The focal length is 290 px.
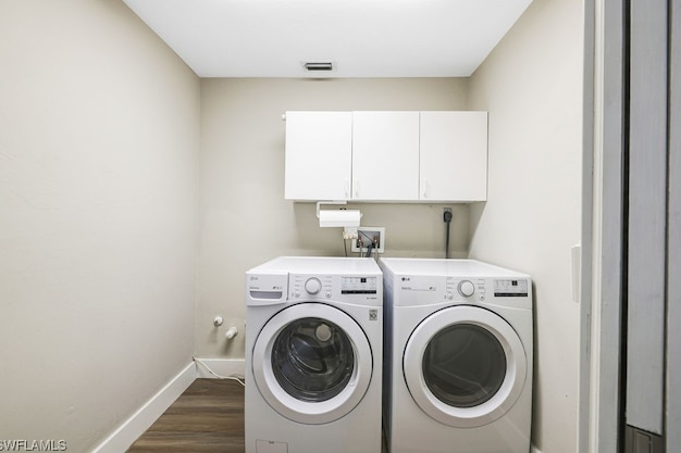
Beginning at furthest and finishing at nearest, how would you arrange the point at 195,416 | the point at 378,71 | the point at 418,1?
the point at 378,71 → the point at 195,416 → the point at 418,1

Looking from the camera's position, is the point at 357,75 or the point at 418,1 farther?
the point at 357,75

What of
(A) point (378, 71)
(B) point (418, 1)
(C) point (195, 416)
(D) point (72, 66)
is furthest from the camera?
(A) point (378, 71)

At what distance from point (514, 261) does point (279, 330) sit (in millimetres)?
1279

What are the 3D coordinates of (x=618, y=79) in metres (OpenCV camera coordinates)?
(0.39, -0.21, 0.41)

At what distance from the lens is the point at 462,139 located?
1859mm

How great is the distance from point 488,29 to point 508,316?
154 cm

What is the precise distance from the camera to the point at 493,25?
1589 mm

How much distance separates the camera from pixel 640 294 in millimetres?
404

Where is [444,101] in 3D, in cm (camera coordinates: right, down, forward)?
(77, -93, 217)

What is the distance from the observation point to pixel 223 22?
157cm

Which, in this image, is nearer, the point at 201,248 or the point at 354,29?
the point at 354,29

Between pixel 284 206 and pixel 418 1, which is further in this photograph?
pixel 284 206

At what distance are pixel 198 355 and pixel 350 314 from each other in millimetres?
1504

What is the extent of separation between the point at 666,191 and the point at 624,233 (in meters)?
0.07

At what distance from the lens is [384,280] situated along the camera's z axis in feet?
5.52

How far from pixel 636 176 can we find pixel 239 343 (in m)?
2.36

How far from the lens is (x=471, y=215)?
2.15m

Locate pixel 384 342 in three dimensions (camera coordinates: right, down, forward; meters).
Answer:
(0.24, 0.65, 1.62)

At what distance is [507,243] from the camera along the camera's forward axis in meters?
1.65

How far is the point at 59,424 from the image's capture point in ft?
3.74

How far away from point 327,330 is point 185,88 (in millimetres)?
1881

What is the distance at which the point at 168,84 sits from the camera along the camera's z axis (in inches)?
71.8
